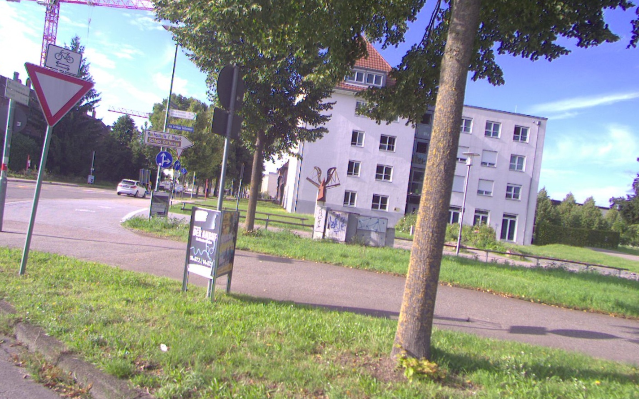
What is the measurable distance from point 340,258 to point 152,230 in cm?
611

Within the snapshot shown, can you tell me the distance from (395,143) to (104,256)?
3548 cm

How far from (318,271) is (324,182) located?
27730mm

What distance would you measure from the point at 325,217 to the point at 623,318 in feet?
34.4

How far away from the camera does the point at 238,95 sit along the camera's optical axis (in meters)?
6.15

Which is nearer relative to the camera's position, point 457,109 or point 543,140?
point 457,109

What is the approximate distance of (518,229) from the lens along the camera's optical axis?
42.8 meters

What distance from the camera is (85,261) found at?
7.62 m

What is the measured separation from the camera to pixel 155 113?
7943 cm

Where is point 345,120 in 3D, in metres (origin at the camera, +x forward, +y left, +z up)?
(40.96, -2.40, 6.96)

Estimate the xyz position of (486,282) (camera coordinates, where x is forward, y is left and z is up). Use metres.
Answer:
(10.23, -3.86, -1.86)

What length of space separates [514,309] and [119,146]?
82.7 meters

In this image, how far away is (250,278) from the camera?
8211 millimetres

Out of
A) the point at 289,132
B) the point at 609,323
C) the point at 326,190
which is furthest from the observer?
the point at 326,190

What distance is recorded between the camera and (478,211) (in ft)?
140

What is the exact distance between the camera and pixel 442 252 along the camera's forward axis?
426 centimetres

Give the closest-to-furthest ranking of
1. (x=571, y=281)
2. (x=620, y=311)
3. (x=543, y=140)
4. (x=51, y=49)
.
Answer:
(x=51, y=49) → (x=620, y=311) → (x=571, y=281) → (x=543, y=140)

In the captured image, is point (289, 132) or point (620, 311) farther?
point (289, 132)

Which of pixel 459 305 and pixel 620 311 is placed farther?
pixel 620 311

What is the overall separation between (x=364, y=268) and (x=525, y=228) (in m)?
37.0

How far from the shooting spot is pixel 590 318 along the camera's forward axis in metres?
8.27

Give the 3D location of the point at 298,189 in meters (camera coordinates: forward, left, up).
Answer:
(40.43, 1.91, 0.87)

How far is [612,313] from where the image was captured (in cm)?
895
